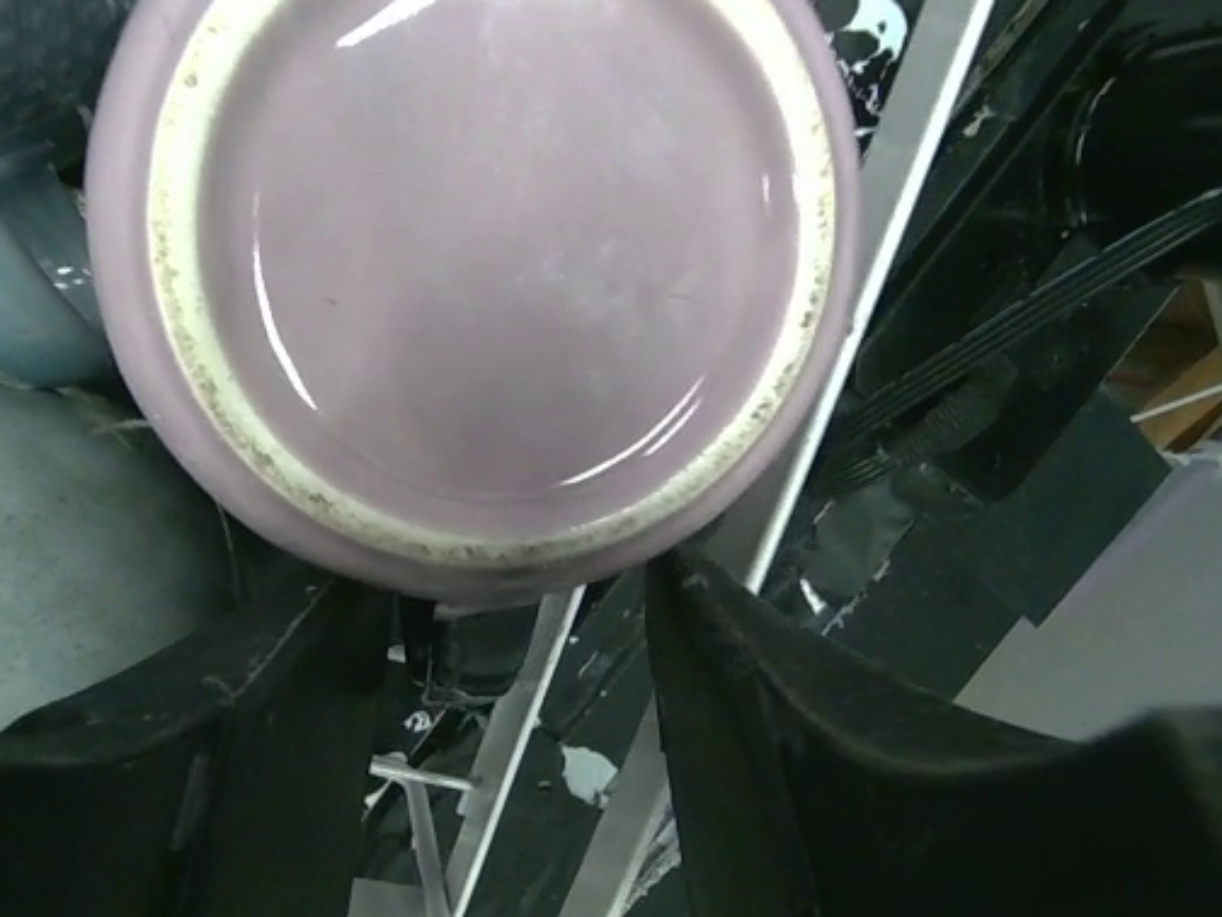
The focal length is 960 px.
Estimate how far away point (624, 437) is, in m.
0.10
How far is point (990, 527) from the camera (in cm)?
27.9
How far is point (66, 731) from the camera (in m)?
0.07
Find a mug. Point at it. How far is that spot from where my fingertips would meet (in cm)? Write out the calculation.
Where the fingertips would meet: pixel (513, 542), depth ≈ 14.9 cm
Mug: pixel (471, 166), depth ≈ 9.6 cm
Forward = object depth - fingertip depth = 9.6 - 14.9 = -5.3 cm
Right of the fingertips ≈ -0.4 cm
Down from the fingertips ≈ -4.5 cm
Distance = sqrt(forward^2 + right^2 + down^2) = sqrt((-5.3)^2 + (-0.4)^2 + (-4.5)^2) = 7.0 cm
